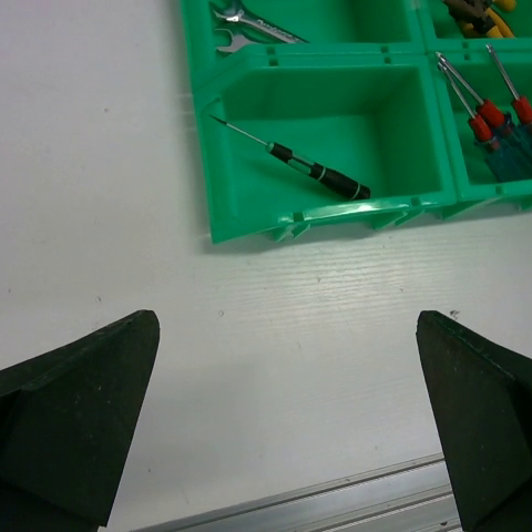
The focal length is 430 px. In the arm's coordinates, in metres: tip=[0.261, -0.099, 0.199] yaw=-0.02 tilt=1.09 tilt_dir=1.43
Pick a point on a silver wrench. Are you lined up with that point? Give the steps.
Silver wrench: at (264, 27)
Spot straight below the gripper: (239, 339)
Error right in the picture ≈ 0.015 m
Error up in the picture ≈ 0.273 m
Picture right, in the arm's axes = (cos(yaw), sin(yaw)) = (cos(-0.02), sin(-0.02)) = (1.000, -0.020)
Picture up, in the arm's axes = (-sin(yaw), cos(yaw)) = (0.020, 1.000)
Move = error right · picture right + error up · picture up = 0.015 · (1.000, -0.020) + 0.273 · (0.020, 1.000) = (0.020, 0.273) m
Goal = tip + move = (0.261, -0.099) + (0.020, 0.273) = (0.281, 0.174) m
Length of the move = √(0.020² + 0.273²) = 0.274 m
Lined up (within 0.02 m)? 0.274 ≥ 0.02, so no
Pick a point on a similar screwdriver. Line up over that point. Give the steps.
Similar screwdriver: at (343, 185)
Spot straight below the gripper: (239, 339)
Error right in the picture ≈ 0.080 m
Error up in the picture ≈ 0.124 m
Picture right, in the arm's axes = (cos(yaw), sin(yaw)) = (cos(-0.02), sin(-0.02)) = (1.000, -0.020)
Picture up, in the arm's axes = (-sin(yaw), cos(yaw)) = (0.020, 1.000)
Move = error right · picture right + error up · picture up = 0.080 · (1.000, -0.020) + 0.124 · (0.020, 1.000) = (0.082, 0.122) m
Goal = tip + move = (0.261, -0.099) + (0.082, 0.122) = (0.343, 0.023) m
Length of the move = √(0.082² + 0.122²) = 0.147 m
Lined up to begin with (within 0.02 m)? 0.147 ≥ 0.02, so no
